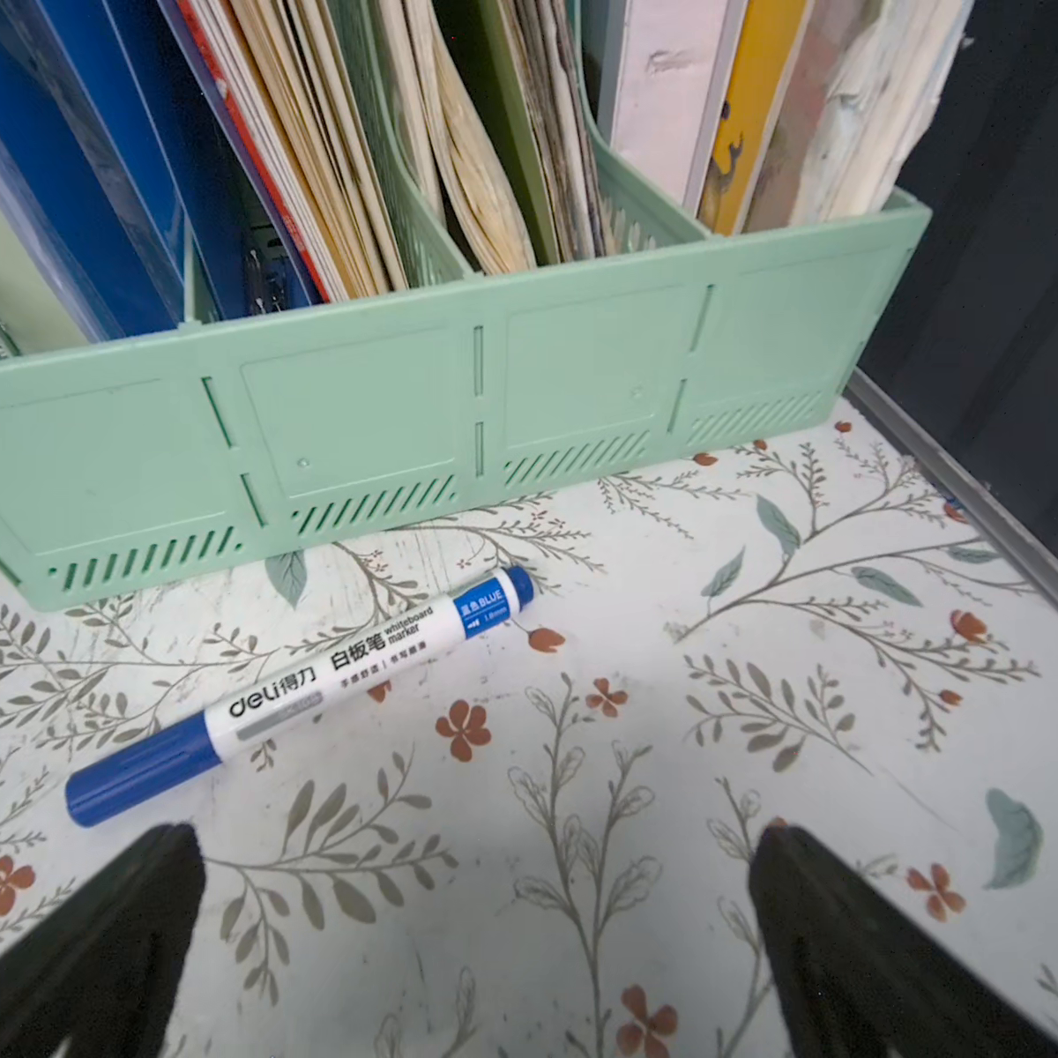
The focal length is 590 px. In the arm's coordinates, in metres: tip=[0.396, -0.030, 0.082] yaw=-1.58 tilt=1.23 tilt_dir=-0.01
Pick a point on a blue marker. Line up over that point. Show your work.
Blue marker: at (303, 693)
Spot straight below the gripper: (486, 958)
Offset right in the picture ~ -0.056 m
Offset up in the picture ~ 0.059 m
Picture right, in the arm's axes = (cos(yaw), sin(yaw)) = (cos(-1.58), sin(-1.58)) = (-0.009, -1.000)
Picture up, in the arm's axes = (-sin(yaw), cos(yaw)) = (1.000, -0.009)
Move = offset right * picture right + offset up * picture up = -0.056 * (-0.009, -1.000) + 0.059 * (1.000, -0.009) = (0.060, 0.055) m
Target = tip + move = (0.396, -0.030) + (0.060, 0.055) = (0.456, 0.025) m
Length of the move = sqrt(0.060**2 + 0.055**2) = 0.081 m
Lined up before moving (within 0.02 m)? 0.081 >= 0.02, so no
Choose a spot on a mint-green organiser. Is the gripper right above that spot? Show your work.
Mint-green organiser: at (396, 422)
Spot straight below the gripper: (486, 958)
Offset right in the picture ~ -0.031 m
Offset up in the picture ~ 0.133 m
Picture right, in the arm's axes = (cos(yaw), sin(yaw)) = (cos(-1.58), sin(-1.58)) = (-0.009, -1.000)
Picture up, in the arm's axes = (-sin(yaw), cos(yaw)) = (1.000, -0.009)
Move = offset right * picture right + offset up * picture up = -0.031 * (-0.009, -1.000) + 0.133 * (1.000, -0.009) = (0.133, 0.030) m
Target = tip + move = (0.396, -0.030) + (0.133, 0.030) = (0.529, 0.000) m
Length of the move = sqrt(0.133**2 + 0.030**2) = 0.136 m
Lined up (within 0.02 m)? 0.136 >= 0.02, so no
